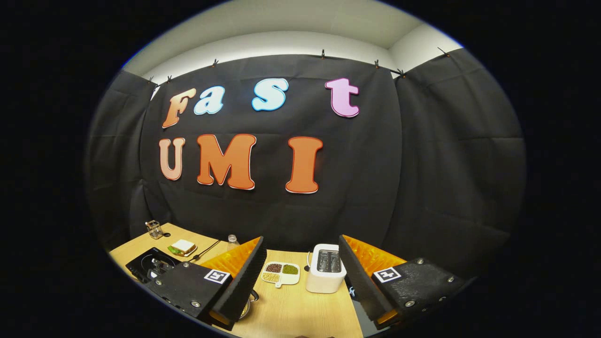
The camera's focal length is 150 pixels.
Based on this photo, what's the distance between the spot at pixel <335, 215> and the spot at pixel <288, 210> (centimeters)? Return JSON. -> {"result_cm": 23.6}
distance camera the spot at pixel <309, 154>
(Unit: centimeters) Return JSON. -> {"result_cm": 68.4}
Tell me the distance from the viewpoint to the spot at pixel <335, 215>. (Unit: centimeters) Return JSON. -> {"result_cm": 73.6}
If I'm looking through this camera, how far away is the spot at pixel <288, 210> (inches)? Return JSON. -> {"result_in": 29.0}
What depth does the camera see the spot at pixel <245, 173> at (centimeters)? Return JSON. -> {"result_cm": 70.4}
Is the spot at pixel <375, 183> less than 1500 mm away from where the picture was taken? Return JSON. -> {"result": true}
